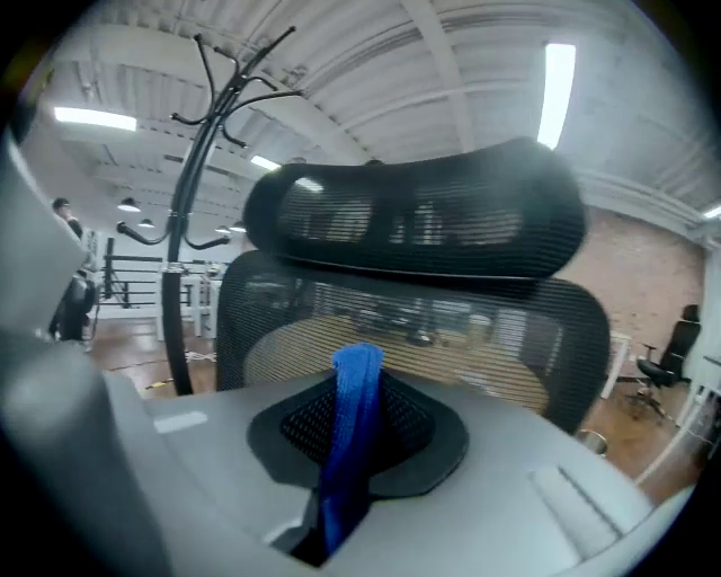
(1) quick q: the cloth under 20 cm from the cam?
Solution: yes
